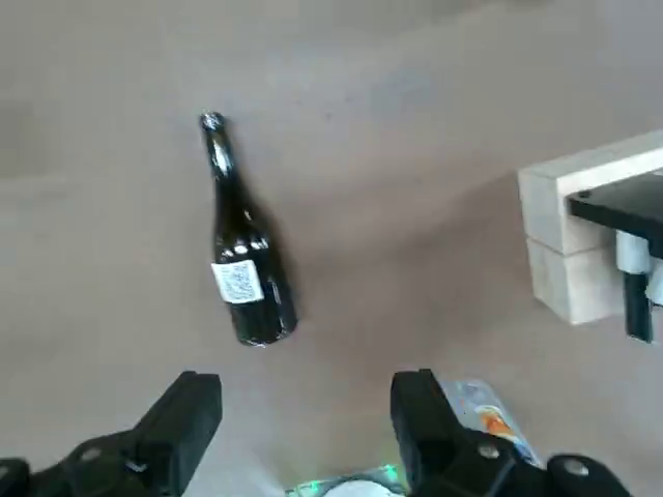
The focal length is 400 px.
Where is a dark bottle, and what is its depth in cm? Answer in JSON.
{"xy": [257, 312], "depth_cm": 50.3}
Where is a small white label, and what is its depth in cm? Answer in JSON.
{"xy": [238, 282], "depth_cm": 49.0}
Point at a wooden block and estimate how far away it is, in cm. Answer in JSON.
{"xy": [594, 254], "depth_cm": 48.8}
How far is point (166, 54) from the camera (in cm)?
49.0
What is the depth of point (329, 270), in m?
0.581
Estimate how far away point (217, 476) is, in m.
0.679
